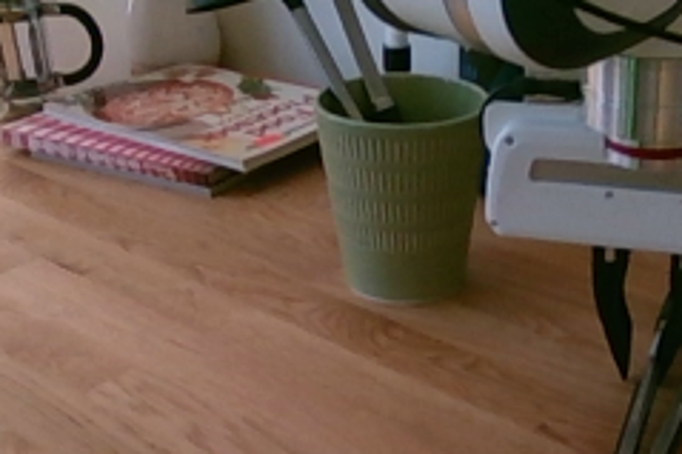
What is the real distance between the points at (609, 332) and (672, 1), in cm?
22.9
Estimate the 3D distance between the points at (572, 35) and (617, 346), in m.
0.246
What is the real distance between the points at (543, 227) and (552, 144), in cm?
5.3
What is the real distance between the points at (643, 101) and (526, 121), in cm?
8.3
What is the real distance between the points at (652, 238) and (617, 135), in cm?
7.4
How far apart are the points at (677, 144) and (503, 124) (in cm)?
10.6
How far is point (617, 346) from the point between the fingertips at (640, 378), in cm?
3.2
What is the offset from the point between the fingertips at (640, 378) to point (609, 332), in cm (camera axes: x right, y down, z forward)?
-2.3, -2.9, -2.1
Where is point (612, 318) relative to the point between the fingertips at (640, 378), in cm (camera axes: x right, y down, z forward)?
-2.2, -3.8, -2.7
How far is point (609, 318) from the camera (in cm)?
70.6
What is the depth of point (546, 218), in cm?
67.8
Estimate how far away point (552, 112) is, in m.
0.658
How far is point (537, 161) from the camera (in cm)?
66.4
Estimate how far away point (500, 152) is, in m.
0.666
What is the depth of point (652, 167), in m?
0.642
